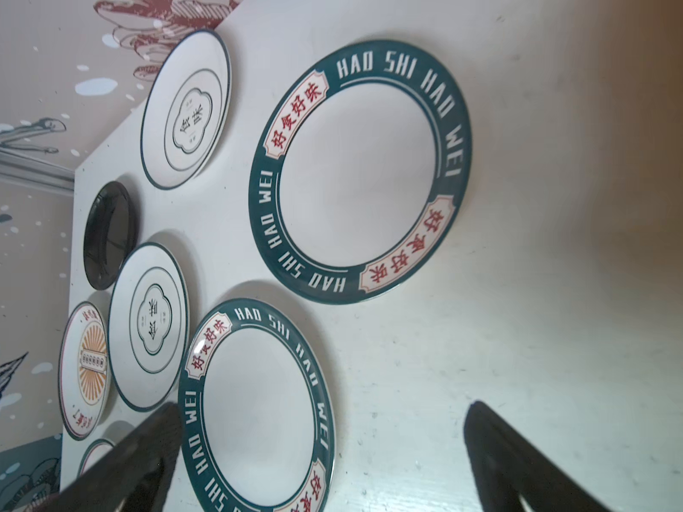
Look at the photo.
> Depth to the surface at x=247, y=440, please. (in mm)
The surface at x=247, y=440 is at a depth of 251 mm.
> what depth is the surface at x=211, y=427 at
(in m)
Relative to the camera, the surface at x=211, y=427 sits at a depth of 0.268 m.
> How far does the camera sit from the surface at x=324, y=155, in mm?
The distance from the camera to the surface at x=324, y=155 is 233 mm.
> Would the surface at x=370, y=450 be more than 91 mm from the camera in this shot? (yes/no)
Yes
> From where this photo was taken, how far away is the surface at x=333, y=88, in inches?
Relative to the camera, the surface at x=333, y=88 sits at a depth of 9.0 in.
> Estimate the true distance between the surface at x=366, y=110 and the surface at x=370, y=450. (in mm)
The distance separating the surface at x=366, y=110 and the surface at x=370, y=450 is roughly 226 mm.
